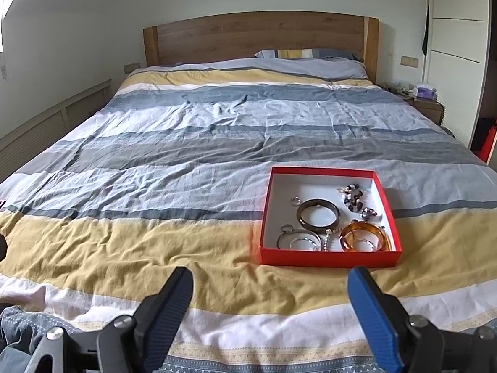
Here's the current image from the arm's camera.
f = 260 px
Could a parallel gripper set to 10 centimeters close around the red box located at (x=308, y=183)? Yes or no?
No
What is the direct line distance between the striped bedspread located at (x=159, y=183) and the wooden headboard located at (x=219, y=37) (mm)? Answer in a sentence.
The estimated distance from the wooden headboard located at (x=219, y=37) to the striped bedspread located at (x=159, y=183) is 1678 millimeters.
